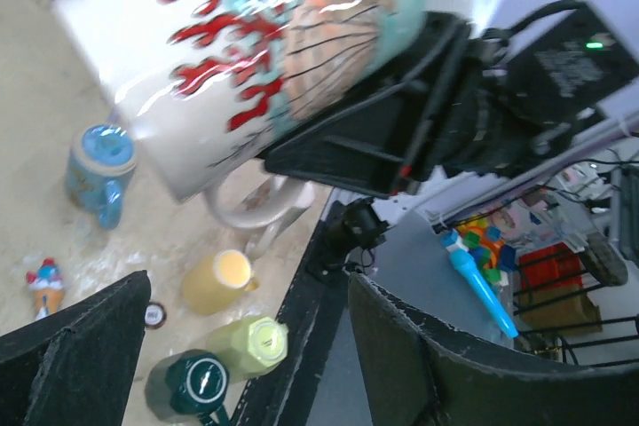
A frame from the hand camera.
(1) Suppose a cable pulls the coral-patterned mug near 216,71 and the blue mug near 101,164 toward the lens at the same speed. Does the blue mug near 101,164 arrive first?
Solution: no
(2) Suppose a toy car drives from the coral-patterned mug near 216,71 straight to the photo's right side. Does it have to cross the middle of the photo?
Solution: yes
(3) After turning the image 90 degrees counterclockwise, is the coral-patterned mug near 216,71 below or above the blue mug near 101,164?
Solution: above
